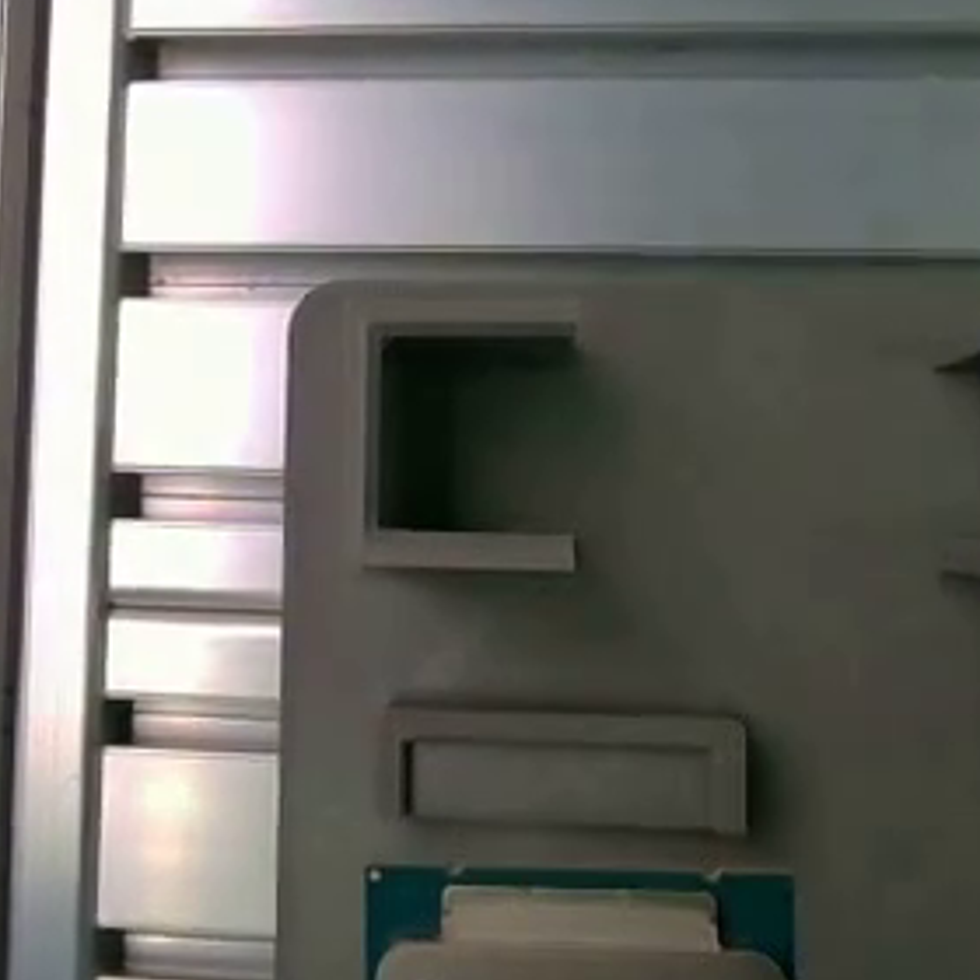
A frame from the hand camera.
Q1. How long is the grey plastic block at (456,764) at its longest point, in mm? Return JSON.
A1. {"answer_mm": 56}

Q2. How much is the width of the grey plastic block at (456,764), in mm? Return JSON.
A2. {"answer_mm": 18}

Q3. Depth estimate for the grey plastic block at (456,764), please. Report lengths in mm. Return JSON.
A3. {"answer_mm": 220}

